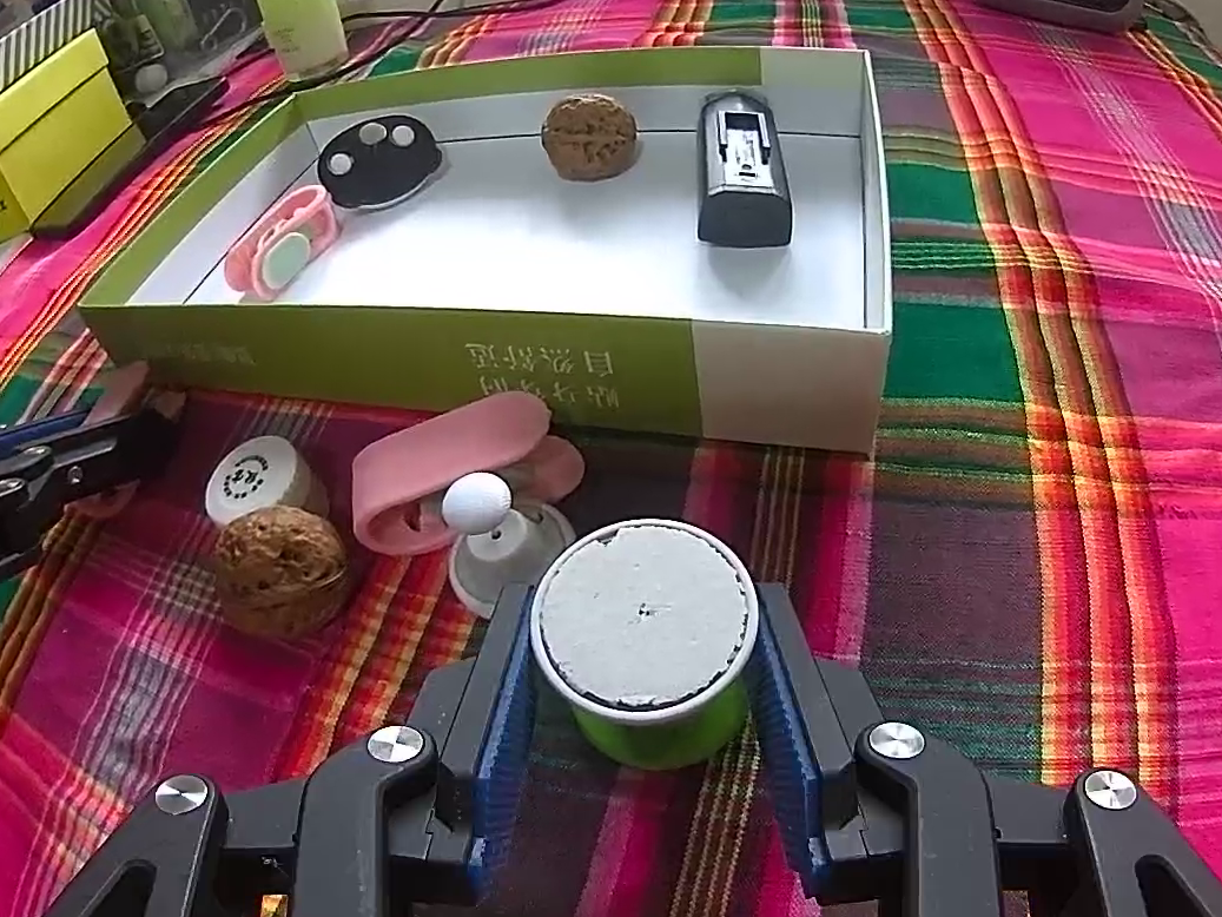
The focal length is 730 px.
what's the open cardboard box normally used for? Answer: Holding or packaging items
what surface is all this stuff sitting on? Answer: It's on a bright, multicoloured plaid cloth.
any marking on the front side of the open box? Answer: Yes, it has pale Chinese characters printed upside down on the green part.
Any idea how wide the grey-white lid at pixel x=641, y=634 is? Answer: 1.3 inches.
